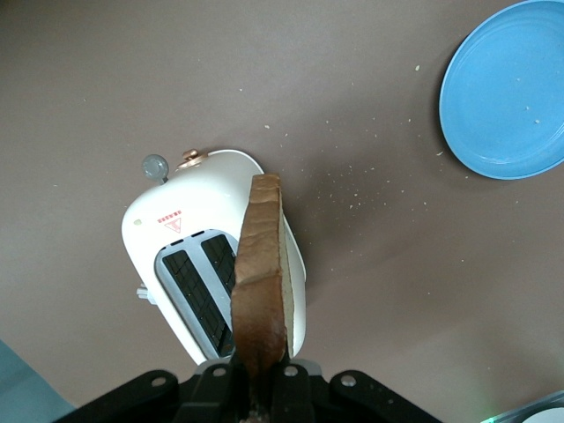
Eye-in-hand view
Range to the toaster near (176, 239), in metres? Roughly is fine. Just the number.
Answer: 0.31
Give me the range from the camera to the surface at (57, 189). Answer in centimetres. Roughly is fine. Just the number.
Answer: 47
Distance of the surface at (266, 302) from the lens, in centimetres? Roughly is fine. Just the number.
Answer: 13
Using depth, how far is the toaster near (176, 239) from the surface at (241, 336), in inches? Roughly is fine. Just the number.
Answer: 8
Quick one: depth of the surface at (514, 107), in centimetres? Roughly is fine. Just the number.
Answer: 42
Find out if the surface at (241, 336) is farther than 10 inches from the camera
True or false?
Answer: False.
